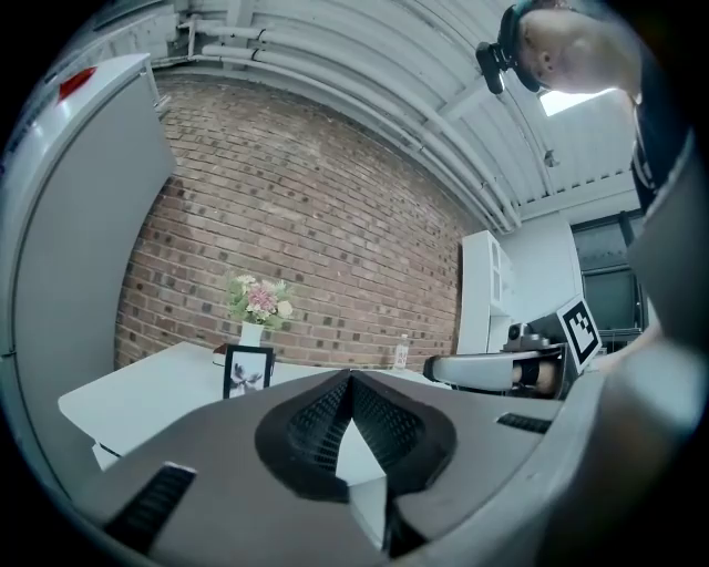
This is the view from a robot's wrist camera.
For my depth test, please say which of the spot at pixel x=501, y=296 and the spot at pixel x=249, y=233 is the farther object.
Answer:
the spot at pixel x=501, y=296
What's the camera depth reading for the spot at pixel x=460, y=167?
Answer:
1292 mm
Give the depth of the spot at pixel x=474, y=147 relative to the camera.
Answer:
1328 mm
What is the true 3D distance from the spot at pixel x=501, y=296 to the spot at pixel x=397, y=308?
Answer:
1062 mm
